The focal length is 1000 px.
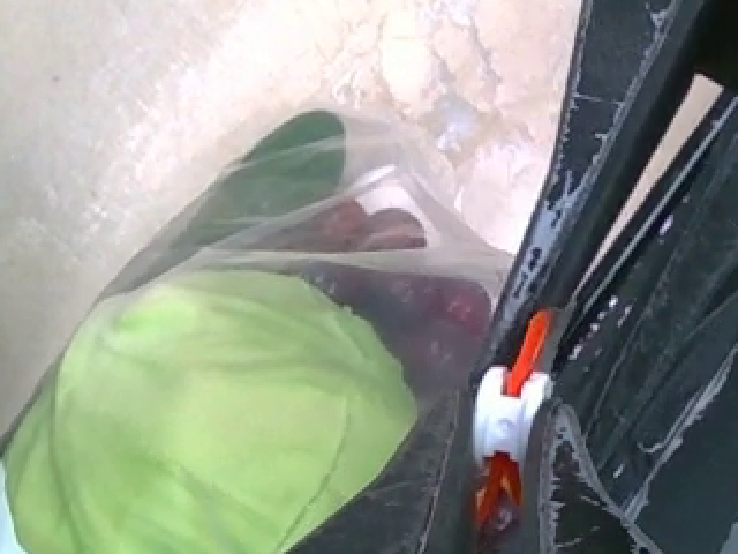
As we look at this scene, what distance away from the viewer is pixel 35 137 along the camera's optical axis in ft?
1.216

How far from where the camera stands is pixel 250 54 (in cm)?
38.8

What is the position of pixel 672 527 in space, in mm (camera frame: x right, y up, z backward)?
(131, -109, -418)

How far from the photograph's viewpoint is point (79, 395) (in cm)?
21.5

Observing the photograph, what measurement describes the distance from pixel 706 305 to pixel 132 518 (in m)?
0.122

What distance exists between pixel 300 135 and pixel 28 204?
0.315 ft

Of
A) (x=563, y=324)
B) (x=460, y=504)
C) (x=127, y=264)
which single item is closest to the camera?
(x=460, y=504)

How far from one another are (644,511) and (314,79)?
0.737ft

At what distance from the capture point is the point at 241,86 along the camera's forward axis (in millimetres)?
387

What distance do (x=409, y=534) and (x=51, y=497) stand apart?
14.3cm

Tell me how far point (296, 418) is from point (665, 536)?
267mm

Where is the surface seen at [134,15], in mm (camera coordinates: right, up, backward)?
(-83, 95, -379)

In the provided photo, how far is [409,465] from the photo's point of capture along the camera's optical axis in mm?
116

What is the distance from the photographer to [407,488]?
10.7cm

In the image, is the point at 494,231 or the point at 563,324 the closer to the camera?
the point at 563,324

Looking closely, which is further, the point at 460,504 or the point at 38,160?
the point at 38,160

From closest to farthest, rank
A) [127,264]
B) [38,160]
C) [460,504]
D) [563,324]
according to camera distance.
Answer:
[460,504] → [563,324] → [127,264] → [38,160]

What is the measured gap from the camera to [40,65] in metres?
0.372

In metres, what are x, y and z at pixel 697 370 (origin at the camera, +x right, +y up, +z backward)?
(0.145, -0.042, -0.423)

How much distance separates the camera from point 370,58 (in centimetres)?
39.8

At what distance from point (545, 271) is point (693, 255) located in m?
0.021

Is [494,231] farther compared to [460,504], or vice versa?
[494,231]

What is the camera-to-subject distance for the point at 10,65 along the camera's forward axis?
0.369 m
